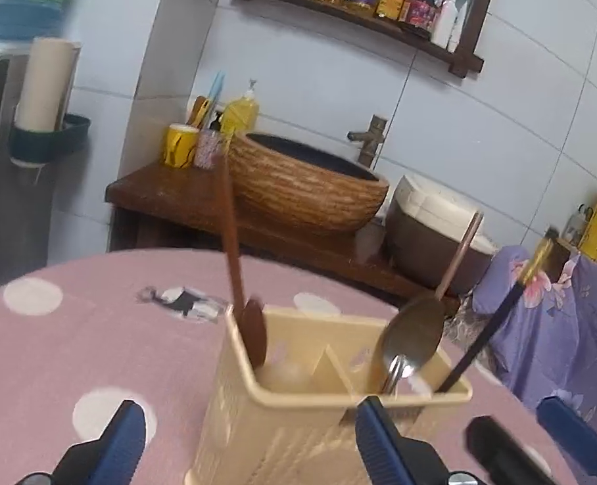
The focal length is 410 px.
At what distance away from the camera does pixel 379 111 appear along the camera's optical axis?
3.795 feet

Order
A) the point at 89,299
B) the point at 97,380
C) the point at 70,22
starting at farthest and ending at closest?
the point at 70,22 > the point at 89,299 > the point at 97,380

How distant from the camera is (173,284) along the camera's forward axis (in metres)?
0.505

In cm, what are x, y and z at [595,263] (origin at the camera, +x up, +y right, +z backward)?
(-2.5, 91.5, -99.1)

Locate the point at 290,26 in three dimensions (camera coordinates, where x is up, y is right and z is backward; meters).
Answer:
(0.643, -0.005, -1.074)

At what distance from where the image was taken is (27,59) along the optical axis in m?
0.543

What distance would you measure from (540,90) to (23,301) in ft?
4.749

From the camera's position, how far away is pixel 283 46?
1.097m

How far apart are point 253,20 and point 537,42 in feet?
2.983

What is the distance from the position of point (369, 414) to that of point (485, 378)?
0.561 meters

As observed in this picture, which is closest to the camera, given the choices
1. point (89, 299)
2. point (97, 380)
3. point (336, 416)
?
point (336, 416)

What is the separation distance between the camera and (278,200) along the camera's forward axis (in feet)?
2.715

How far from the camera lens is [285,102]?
1.155 meters

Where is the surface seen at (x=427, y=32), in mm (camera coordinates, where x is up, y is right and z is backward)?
(583, 362, -963)

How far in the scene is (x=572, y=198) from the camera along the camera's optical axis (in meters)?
1.211

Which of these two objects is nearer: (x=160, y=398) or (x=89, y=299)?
(x=160, y=398)

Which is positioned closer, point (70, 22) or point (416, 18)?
point (70, 22)

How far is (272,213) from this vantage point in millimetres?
851

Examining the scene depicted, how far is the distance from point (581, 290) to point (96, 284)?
1251 mm

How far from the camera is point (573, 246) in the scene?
1.143m

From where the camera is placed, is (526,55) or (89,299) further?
(526,55)

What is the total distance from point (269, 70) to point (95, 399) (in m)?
1.055

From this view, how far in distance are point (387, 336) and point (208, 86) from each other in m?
1.089
